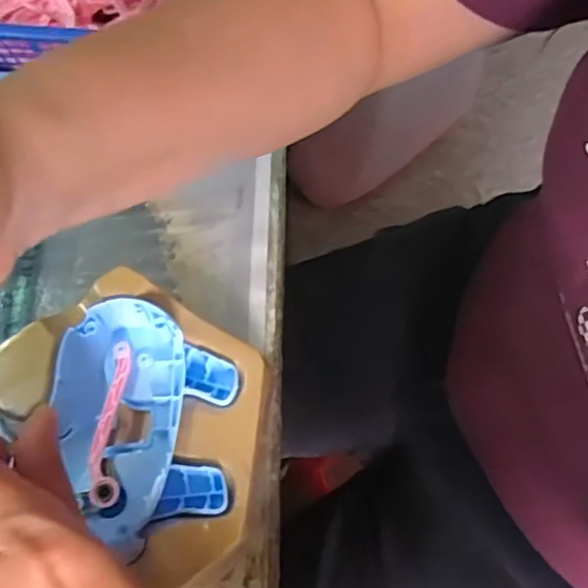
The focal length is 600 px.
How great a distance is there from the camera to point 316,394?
1.649 feet

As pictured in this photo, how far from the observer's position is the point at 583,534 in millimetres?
327

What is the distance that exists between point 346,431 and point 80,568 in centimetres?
32.9

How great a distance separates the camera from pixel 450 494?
455 millimetres

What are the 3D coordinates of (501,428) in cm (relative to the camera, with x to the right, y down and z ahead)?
(11.3, 7.5, 35.4)

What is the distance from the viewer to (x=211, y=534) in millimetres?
271

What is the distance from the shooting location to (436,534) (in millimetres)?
436

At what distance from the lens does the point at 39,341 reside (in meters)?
0.285

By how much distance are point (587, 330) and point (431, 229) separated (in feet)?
0.996

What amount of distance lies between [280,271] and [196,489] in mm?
141

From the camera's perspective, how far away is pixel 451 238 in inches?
20.24

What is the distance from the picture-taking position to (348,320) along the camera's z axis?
0.505m

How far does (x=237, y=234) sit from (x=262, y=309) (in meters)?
0.054

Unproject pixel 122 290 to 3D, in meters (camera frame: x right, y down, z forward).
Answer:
(-0.091, -0.002, 0.305)

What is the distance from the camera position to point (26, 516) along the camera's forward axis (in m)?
0.184

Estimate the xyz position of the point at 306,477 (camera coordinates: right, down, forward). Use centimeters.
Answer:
(0.7, 16.5, 55.1)

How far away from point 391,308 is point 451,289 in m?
0.048
